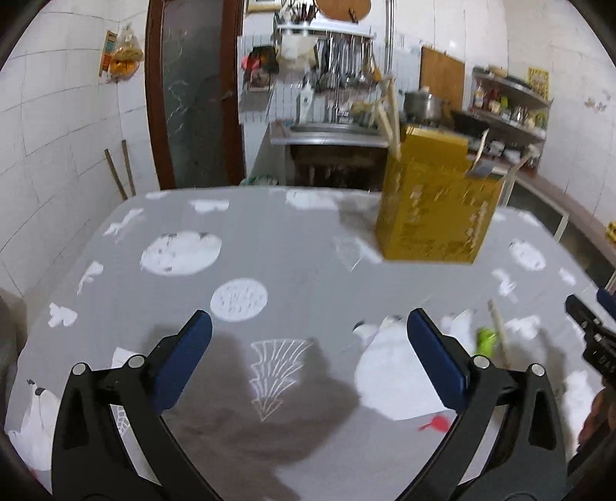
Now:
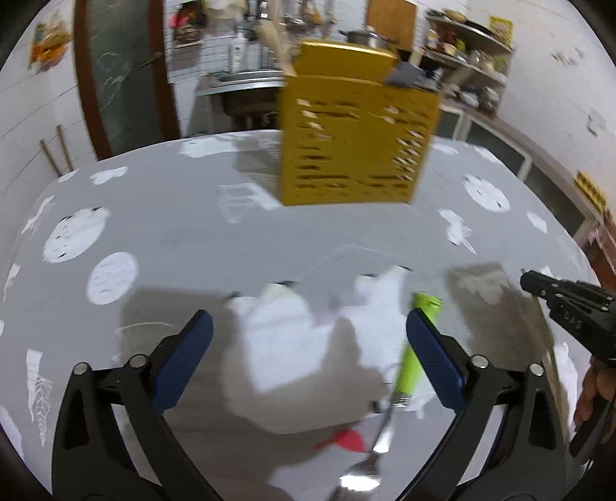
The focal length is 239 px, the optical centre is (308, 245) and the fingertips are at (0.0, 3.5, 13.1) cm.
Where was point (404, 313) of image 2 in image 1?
[472, 340]
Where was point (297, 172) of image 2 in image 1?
[400, 236]
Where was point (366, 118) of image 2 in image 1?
[451, 199]
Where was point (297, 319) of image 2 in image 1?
[405, 342]
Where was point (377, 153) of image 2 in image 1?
[455, 225]
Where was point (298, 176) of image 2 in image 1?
[400, 239]
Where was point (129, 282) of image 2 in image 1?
[261, 305]
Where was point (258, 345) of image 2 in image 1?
[380, 359]
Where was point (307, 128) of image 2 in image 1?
[410, 204]
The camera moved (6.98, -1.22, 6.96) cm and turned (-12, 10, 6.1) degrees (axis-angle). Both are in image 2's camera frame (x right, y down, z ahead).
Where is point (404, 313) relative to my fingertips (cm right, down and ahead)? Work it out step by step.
Same point in image 1: (472, 340)
Lens distortion: too large to triangulate
Estimated depth: about 16.3 cm
Right of the camera: about 7.2 cm
Down from the camera: about 5.1 cm
From the fingertips = (right, down, depth) - fingertips = (7.2, 5.1, 16.3) - (0.0, 3.5, 13.1) = (7.2, 1.6, 3.2) cm
Is that point where the fingertips would close? no
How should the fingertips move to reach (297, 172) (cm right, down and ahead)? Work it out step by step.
Same point in image 1: (400, 236)
Lens distortion: too large to triangulate
Estimated depth: about 21.2 cm
Right of the camera: about -1.0 cm
Down from the camera: about -6.7 cm
From the fingertips = (right, down, depth) - fingertips = (-1.0, -6.7, 21.2) - (0.0, 3.5, 13.1) = (-1.0, -10.2, 8.1) cm
Is that point where the fingertips would close? no
